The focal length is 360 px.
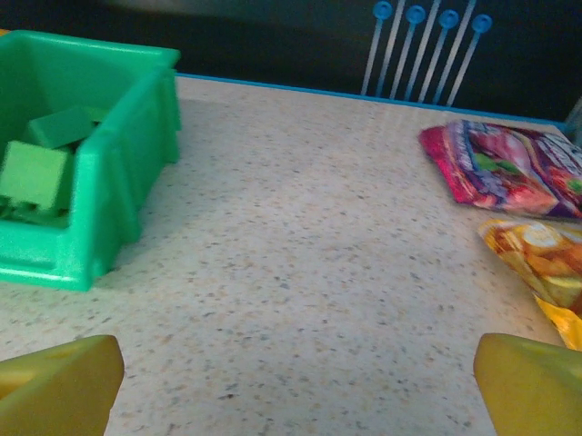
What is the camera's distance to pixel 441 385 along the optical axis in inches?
6.99

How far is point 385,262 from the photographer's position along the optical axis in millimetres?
234

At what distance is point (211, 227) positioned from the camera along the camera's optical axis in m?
0.243

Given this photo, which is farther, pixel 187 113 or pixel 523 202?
pixel 187 113

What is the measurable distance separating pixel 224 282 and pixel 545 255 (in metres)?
0.196

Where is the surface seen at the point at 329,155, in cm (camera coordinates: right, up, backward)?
(3.4, 6.0, -32.2)

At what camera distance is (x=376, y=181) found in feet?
0.986

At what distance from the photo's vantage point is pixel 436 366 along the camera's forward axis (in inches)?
7.28

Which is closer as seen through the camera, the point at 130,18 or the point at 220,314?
the point at 220,314

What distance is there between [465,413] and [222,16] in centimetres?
43.7

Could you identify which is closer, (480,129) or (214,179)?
(214,179)

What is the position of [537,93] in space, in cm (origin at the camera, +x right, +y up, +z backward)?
(30.2, 15.9, -43.4)

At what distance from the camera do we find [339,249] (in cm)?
23.9

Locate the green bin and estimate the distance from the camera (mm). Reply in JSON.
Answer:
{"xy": [109, 173], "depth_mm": 178}

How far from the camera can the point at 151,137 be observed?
9.49 inches

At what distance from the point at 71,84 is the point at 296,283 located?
0.221 meters

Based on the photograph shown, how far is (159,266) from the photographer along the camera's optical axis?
21.5 cm

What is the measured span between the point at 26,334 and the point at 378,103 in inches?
15.21

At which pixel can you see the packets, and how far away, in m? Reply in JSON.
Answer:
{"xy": [508, 168], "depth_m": 0.275}
